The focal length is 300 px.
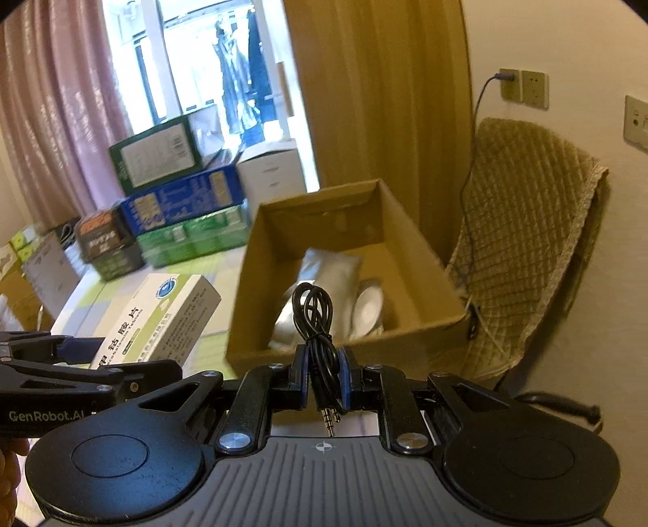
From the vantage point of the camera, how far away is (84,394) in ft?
0.278

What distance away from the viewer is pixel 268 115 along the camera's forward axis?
1882mm

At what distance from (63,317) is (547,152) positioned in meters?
1.212

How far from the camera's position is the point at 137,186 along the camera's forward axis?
54.0 centimetres

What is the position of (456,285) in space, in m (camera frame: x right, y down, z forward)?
(0.429, 0.017, 0.912)

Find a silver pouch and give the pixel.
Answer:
[328, 280]

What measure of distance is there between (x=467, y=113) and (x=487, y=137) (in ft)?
0.542

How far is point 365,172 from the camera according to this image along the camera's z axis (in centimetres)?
81.0

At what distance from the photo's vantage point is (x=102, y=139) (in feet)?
3.971

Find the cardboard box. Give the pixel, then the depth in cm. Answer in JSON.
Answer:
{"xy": [259, 284], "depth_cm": 41.1}

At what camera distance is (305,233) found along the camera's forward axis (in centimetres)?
54.1

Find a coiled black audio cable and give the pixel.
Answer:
(318, 324)

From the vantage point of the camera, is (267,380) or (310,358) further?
(310,358)

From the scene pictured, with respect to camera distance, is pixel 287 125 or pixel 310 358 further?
pixel 287 125

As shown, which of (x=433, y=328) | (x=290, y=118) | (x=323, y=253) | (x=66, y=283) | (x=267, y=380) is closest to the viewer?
(x=267, y=380)

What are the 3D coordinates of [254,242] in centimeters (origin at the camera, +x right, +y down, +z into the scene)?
(-9.8, -5.4, 42.4)

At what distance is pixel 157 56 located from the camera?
1182 mm

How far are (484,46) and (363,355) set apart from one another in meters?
0.855

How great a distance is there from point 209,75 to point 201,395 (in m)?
2.267

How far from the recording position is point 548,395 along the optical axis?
29.5 cm
